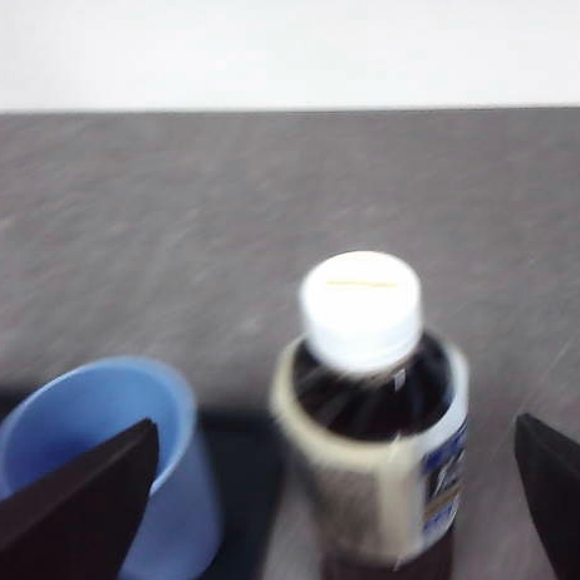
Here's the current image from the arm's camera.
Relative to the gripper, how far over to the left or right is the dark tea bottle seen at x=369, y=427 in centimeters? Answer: Right by 0.8 cm
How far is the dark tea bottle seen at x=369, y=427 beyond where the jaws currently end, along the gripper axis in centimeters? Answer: 2.7 cm
